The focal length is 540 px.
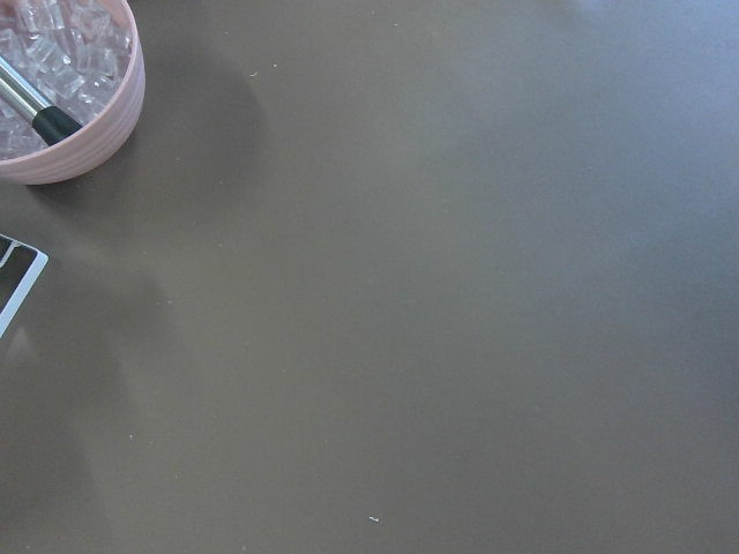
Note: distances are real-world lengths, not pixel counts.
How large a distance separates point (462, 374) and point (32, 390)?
34.9 cm

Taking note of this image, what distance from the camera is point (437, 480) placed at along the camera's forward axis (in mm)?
418

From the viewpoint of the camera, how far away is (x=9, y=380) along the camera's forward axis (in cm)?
43.4

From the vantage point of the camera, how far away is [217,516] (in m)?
0.407

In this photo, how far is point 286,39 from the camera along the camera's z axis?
54.2 cm

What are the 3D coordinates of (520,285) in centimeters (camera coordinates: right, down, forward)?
(13.1, 0.5, 46.9)

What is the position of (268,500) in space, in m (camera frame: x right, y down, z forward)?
(-0.078, 0.169, 0.411)

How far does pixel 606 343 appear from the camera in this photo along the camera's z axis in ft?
1.494

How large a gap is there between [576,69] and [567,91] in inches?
1.16

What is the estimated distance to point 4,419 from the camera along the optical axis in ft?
1.392

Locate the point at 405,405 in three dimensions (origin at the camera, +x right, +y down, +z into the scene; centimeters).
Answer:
(2.9, 10.2, 43.5)

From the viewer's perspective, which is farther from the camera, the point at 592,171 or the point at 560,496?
the point at 592,171

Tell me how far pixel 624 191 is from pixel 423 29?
257 mm

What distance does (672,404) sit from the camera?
441mm

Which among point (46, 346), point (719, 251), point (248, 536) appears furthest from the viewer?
point (719, 251)

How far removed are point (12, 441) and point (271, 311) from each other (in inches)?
8.85

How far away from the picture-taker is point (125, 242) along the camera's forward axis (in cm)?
47.2

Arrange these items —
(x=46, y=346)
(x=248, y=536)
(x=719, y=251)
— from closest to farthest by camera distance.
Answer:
(x=248, y=536), (x=46, y=346), (x=719, y=251)

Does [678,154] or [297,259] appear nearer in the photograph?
[297,259]

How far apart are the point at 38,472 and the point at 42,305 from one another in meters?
0.136

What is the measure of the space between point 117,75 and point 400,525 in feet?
1.432

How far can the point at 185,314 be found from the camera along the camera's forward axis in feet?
1.490
